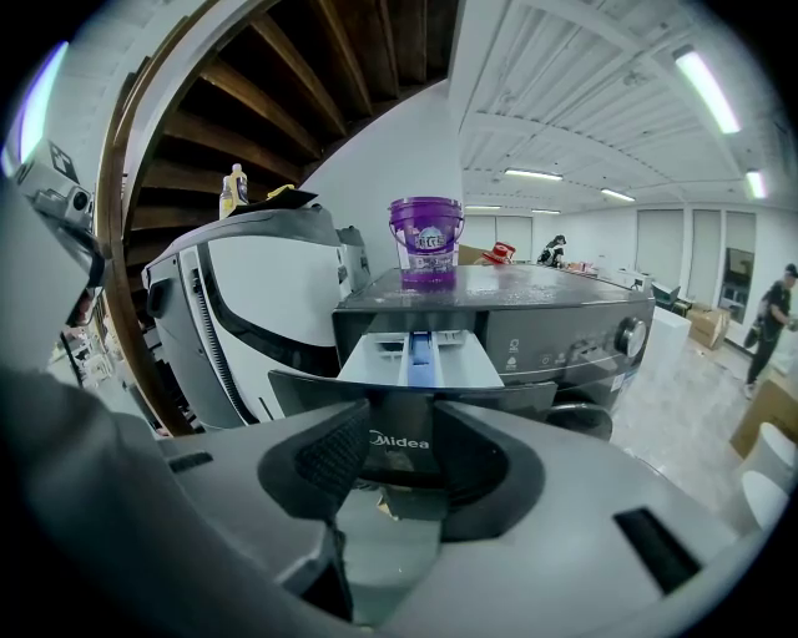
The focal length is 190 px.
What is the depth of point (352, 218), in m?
1.534
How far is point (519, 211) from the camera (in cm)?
519.4
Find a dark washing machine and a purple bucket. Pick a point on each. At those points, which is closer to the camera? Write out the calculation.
Dark washing machine: pixel (564, 338), depth ≈ 21.5 cm
Purple bucket: pixel (425, 227), depth ≈ 36.5 cm
Comparison: 21.5 < 36.5
Closer: dark washing machine
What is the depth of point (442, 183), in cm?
149.1
